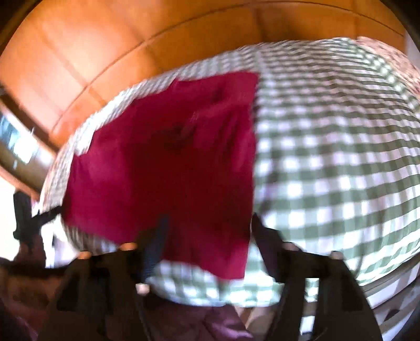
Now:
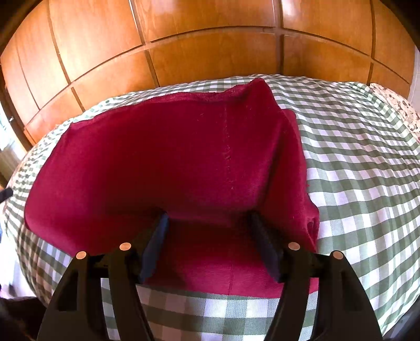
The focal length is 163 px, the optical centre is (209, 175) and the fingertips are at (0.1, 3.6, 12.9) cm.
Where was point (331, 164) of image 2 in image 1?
[286, 113]
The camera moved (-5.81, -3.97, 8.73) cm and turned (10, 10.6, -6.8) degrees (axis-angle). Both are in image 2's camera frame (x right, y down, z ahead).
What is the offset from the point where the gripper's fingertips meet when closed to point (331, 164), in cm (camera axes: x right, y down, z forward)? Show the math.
Same point in image 1: (286, 113)
Lens distortion: too large to triangulate
Depth: about 14.7 cm
Right of the camera: about 13.9 cm
Down from the camera: about -1.3 cm
From the fingertips = (right, down, depth) - fingertips = (13.9, -1.3, 14.7) - (0.1, 3.6, 12.9) = (13.8, -4.9, 1.8) cm
If I closed now, would that point be between the fingertips? no
